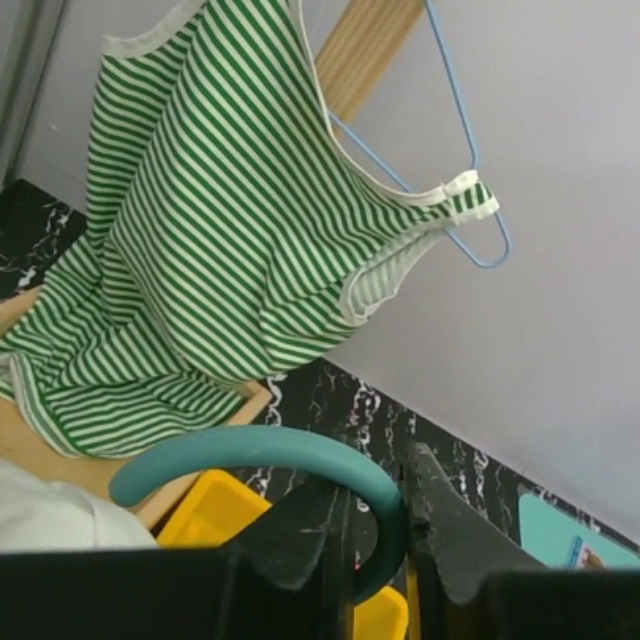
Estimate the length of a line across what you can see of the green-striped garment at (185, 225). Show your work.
Physical span ≈ 26.6 cm
Opposite edges: (93, 118), (303, 363)
Span in pixels = √((303 − 93)² + (363 − 118)²) = 323 px
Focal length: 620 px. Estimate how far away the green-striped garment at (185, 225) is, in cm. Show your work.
Depth = focal length × physical span ÷ span in pixels = 620 × 26.6 ÷ 323 = 51.1 cm
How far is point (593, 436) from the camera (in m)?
0.945
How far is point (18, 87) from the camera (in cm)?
63.2
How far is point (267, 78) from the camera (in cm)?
44.2
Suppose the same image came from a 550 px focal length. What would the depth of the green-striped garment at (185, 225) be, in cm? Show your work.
Depth = focal length × physical span ÷ span in pixels = 550 × 26.6 ÷ 323 = 45.3 cm
